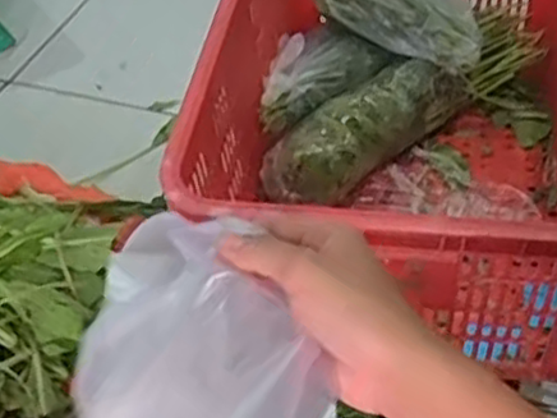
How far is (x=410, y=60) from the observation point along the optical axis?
1074 millimetres

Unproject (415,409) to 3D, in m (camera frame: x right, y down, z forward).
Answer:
(0.061, 0.089, 0.360)

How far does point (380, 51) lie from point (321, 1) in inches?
4.14

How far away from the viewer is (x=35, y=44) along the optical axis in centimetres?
130.8

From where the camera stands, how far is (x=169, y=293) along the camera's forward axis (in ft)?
1.473

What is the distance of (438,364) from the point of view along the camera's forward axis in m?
0.360

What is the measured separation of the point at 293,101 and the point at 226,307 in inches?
24.80

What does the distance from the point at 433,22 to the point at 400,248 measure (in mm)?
433

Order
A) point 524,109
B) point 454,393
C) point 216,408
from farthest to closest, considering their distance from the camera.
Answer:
1. point 524,109
2. point 216,408
3. point 454,393

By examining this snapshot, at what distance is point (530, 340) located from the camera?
0.810m

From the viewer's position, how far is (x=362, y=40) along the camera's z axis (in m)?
1.093

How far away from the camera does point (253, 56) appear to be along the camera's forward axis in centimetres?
99.9

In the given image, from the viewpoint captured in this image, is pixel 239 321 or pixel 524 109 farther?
pixel 524 109

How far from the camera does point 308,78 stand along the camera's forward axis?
103.8 cm

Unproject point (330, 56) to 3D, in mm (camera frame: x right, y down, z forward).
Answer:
(68, -199, 1073)

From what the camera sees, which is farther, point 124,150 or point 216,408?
point 124,150

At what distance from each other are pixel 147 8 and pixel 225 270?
1.031 metres

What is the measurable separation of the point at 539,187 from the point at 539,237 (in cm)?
38.3

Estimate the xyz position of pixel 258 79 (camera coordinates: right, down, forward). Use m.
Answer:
(-0.022, -0.158, 1.020)

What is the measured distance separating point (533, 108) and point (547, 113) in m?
0.024

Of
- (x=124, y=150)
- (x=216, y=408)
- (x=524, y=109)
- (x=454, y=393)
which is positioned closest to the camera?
(x=454, y=393)

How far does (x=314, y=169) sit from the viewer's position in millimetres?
915
